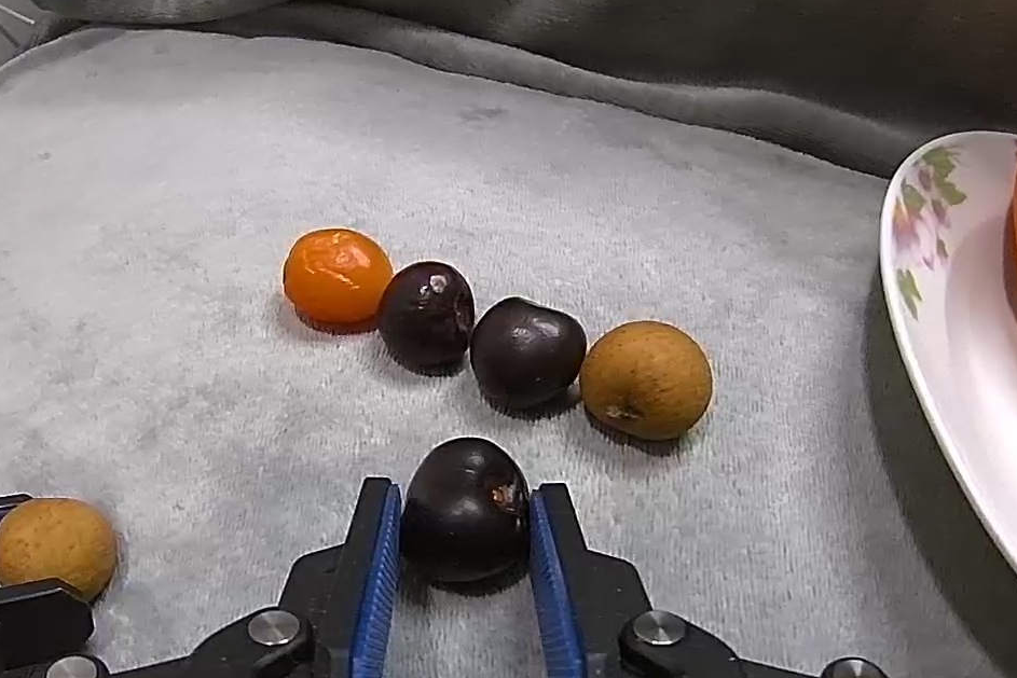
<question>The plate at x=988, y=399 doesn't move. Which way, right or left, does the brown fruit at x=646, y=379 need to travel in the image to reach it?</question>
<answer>right</answer>
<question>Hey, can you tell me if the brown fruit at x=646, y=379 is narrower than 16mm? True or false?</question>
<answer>false</answer>
